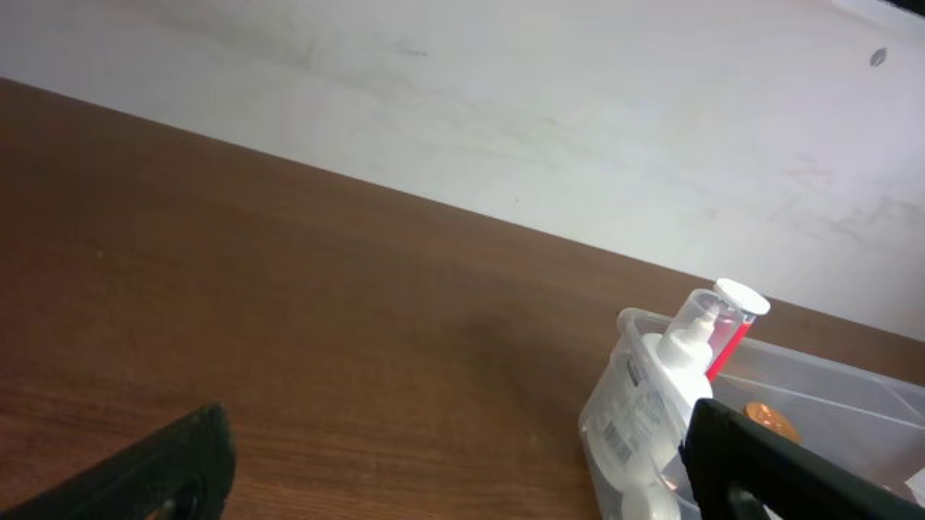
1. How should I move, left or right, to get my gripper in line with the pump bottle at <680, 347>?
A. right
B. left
A
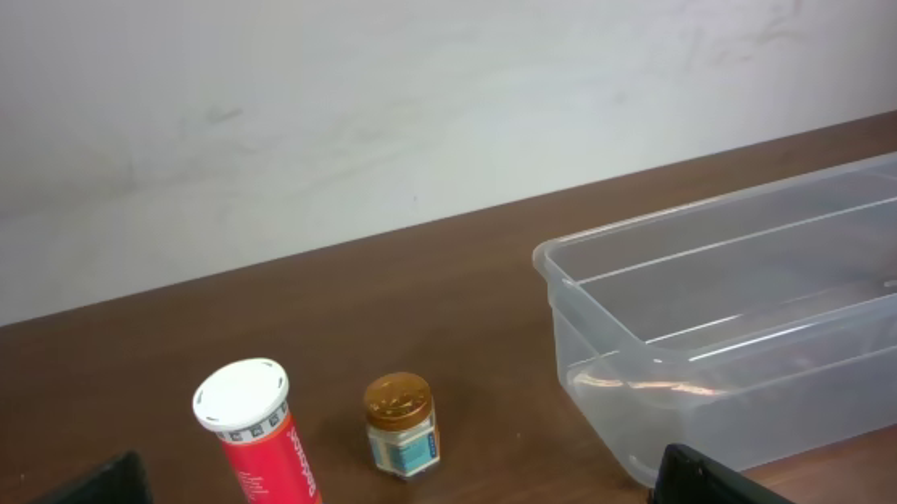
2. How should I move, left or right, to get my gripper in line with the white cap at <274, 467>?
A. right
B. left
B
